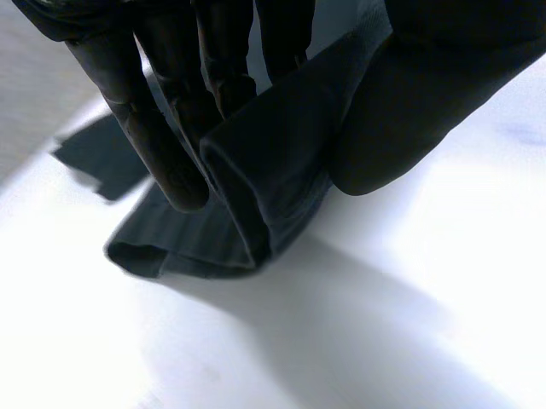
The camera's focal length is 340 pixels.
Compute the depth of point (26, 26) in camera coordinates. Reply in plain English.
The distance between the lens and point (26, 26) is 45.5 centimetres.
